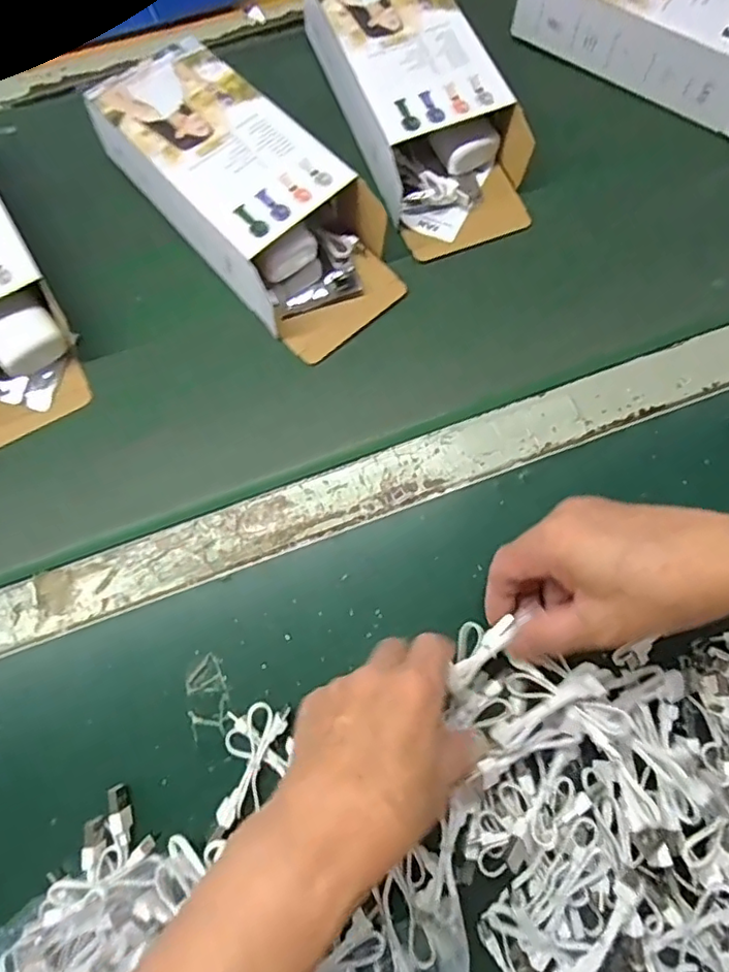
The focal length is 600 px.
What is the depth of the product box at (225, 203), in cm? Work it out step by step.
Endpoints: (138, 64), (375, 319)
Actual size ≈ 25.3 cm
Apparent size = √((375 - 138)² + (319 - 64)²) = 348 px
Distance = focal length · actual size / apparent size = 600 · 25.3 / 348 = 43.6 cm
